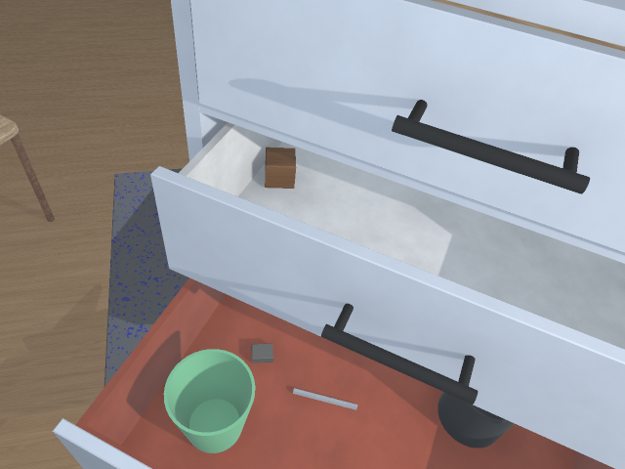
Prompt: Depth estimate for the cup near (210, 398), please. A rough figure will do.
Response: I'd say 55 cm.

Prompt: In this image, is pixel (546, 3) over 20 cm away from the camera? Yes or no?
Response: Yes

Prompt: Give me the depth of pixel (579, 0). A rough figure will do.
Response: Approximately 28 cm.

